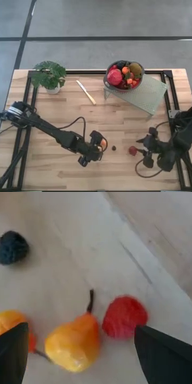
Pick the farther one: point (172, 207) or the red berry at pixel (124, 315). Point (172, 207).
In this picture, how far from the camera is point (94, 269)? 0.150 m.
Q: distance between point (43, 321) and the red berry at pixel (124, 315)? 0.060 m.
